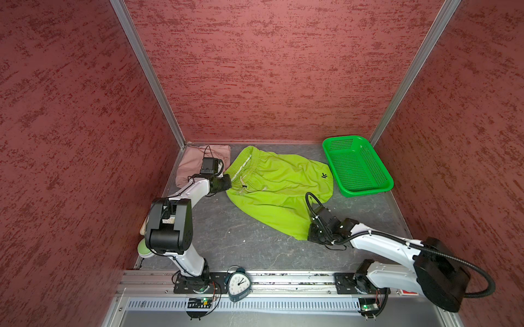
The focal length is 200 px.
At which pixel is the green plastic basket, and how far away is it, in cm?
(357, 169), 110.7 cm
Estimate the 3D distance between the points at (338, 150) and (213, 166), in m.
0.758
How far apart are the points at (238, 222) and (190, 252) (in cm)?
35.6
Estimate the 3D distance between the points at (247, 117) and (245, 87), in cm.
18.5
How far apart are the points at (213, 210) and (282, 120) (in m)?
0.605
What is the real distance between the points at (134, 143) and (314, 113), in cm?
87.7
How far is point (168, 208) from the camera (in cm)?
51.7
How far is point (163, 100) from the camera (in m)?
1.007
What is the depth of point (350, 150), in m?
1.184
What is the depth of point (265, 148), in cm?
120.0
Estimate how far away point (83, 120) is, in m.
0.601
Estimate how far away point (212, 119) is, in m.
1.124
